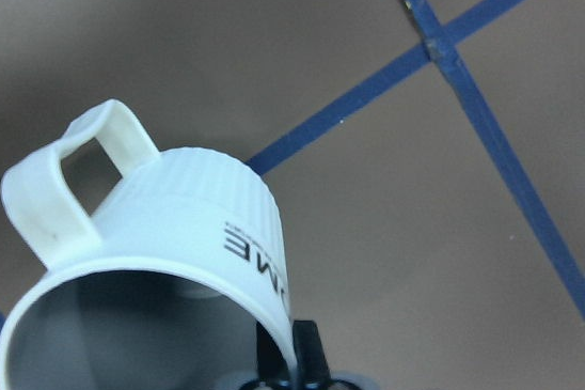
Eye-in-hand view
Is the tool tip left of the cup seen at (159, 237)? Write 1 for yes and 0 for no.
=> 0
